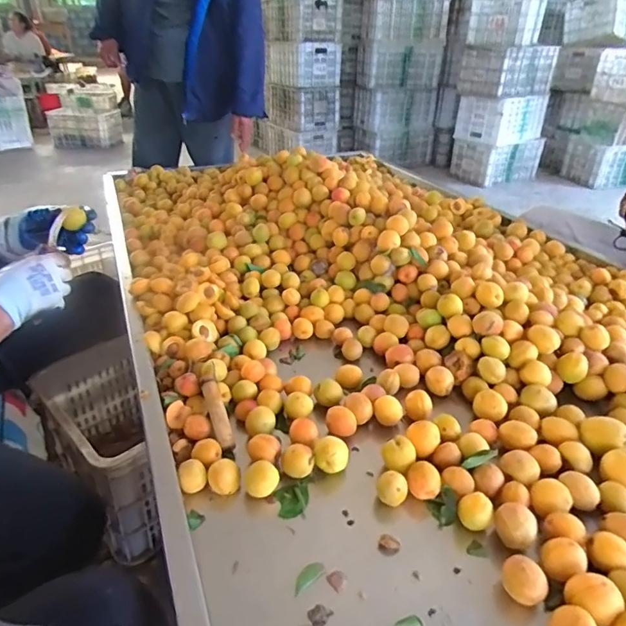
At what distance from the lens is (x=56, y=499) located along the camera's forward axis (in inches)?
24.56

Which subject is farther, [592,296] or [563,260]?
[563,260]

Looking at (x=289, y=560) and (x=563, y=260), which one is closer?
(x=289, y=560)

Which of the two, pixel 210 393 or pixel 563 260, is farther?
pixel 563 260

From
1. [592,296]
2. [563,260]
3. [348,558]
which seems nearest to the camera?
[348,558]

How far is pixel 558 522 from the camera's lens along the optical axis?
0.555 meters

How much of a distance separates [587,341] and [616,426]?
0.177 metres

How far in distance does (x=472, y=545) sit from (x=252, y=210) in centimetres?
87.7

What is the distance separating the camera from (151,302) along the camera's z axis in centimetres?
86.4

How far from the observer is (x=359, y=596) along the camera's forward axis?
502mm

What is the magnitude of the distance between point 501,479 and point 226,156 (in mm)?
1665

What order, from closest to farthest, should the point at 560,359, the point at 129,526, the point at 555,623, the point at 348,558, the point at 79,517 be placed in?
1. the point at 555,623
2. the point at 348,558
3. the point at 79,517
4. the point at 560,359
5. the point at 129,526

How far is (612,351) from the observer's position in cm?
79.9

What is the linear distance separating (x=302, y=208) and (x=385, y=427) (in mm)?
628

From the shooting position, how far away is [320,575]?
0.519 meters

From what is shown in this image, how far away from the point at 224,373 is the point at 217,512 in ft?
0.715

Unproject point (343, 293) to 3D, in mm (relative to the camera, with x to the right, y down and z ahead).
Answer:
(59, -39, 966)

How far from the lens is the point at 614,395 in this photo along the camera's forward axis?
748mm

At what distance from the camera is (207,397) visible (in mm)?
693

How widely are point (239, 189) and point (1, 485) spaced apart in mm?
865

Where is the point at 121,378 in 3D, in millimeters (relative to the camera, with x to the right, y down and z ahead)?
(-458, 156, 1131)

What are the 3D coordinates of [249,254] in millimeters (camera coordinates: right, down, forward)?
(-146, -133, 1081)

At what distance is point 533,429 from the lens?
67.5cm
